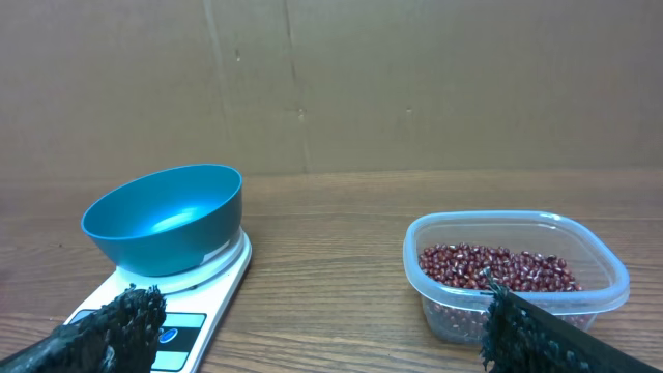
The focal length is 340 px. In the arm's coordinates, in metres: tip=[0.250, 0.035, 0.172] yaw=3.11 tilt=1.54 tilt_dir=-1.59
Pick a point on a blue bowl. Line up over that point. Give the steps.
Blue bowl: at (167, 218)
Spot straight below the gripper: below the image
Error right in the image ≈ -0.229 m
Error up in the image ≈ 0.300 m
Image right, in the arm's axes = (cos(yaw), sin(yaw)) = (cos(3.11), sin(3.11)) = (-1.000, 0.032)
Image up, in the arm's axes = (-sin(yaw), cos(yaw)) = (-0.032, -1.000)
Move = error right · image right + error up · image up = -0.229 · (-1.000, 0.032) + 0.300 · (-0.032, -1.000) = (0.219, -0.307) m
Goal = tip + move = (0.250, 0.035) + (0.219, -0.307) = (0.469, -0.272) m
Length of the move = √(0.219² + (-0.307)²) = 0.377 m
Lined up before moving (within 0.02 m)? 0.377 ≥ 0.02, so no
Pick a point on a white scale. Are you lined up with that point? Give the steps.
White scale: at (199, 290)
Spot straight below the gripper: below the image
Error right in the image ≈ -0.151 m
Error up in the image ≈ 0.187 m
Image right, in the arm's axes = (cos(yaw), sin(yaw)) = (cos(3.11), sin(3.11)) = (-1.000, 0.032)
Image up, in the arm's axes = (-sin(yaw), cos(yaw)) = (-0.032, -1.000)
Move = error right · image right + error up · image up = -0.151 · (-1.000, 0.032) + 0.187 · (-0.032, -1.000) = (0.145, -0.192) m
Goal = tip + move = (0.250, 0.035) + (0.145, -0.192) = (0.395, -0.157) m
Length of the move = √(0.145² + (-0.192)²) = 0.241 m
Lined up (within 0.02 m)? 0.241 ≥ 0.02, so no
